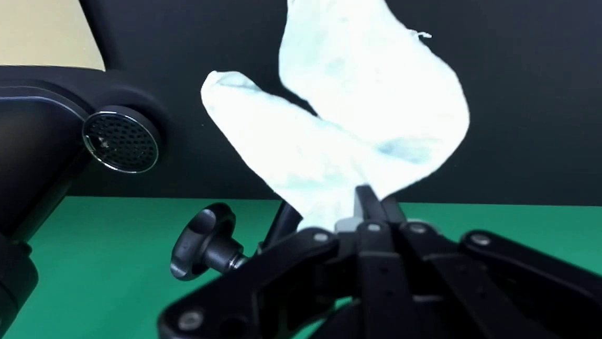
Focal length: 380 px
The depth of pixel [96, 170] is 54.2 cm.
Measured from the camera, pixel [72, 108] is 46.7 cm away.
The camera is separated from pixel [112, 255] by 54.2 cm.
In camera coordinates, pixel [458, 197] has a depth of 54.3 cm.
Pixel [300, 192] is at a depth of 18.6 cm.
